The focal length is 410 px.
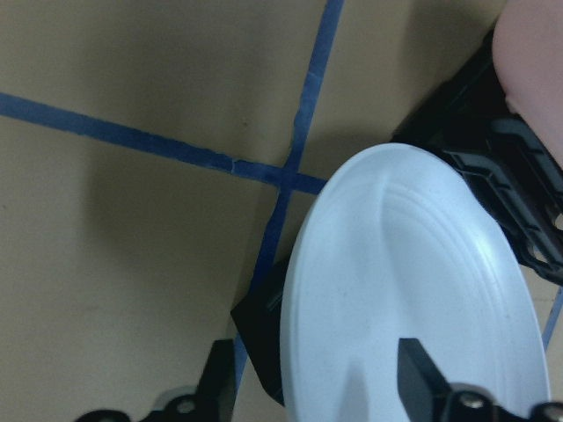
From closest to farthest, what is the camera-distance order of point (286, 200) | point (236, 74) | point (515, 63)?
point (515, 63) → point (236, 74) → point (286, 200)

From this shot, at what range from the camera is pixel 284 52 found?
0.700 ft

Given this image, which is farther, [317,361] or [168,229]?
[168,229]

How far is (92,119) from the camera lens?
0.191m

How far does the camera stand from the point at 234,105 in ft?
0.690

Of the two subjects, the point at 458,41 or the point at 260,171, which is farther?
the point at 458,41

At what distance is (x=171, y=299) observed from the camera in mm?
218

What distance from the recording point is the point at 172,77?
7.82 inches

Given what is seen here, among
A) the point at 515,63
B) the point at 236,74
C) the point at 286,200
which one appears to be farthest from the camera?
the point at 286,200

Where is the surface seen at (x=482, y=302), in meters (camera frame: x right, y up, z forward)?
(0.121, -0.055, 0.249)

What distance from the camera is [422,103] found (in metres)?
0.243

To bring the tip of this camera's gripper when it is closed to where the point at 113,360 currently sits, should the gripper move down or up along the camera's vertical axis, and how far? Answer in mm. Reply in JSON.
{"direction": "down", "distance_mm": 21}

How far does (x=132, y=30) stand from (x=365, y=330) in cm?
17.9

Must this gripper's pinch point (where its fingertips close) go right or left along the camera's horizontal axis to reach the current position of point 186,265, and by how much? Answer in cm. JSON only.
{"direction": "left", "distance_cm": 6.5}

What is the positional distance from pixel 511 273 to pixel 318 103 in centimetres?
15.3

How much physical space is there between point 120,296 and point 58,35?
0.415 feet

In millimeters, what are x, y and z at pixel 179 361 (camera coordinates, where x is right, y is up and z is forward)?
(-58, -83, 226)

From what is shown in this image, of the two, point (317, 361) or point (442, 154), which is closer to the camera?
point (317, 361)

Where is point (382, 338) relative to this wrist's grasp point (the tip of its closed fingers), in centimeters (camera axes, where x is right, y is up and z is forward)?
(3.7, -0.6, 4.4)

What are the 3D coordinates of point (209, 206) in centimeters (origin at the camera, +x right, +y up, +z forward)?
(-3.9, 0.3, 21.6)

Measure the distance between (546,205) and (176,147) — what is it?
0.596 ft

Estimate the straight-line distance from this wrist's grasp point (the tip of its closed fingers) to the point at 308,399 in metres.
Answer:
0.018

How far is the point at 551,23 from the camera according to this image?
0.473 feet

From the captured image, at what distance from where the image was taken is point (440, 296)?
23.5 cm

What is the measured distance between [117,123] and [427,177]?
0.516 feet

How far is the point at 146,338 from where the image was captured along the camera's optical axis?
21.8 centimetres

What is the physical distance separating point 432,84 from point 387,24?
0.045 m
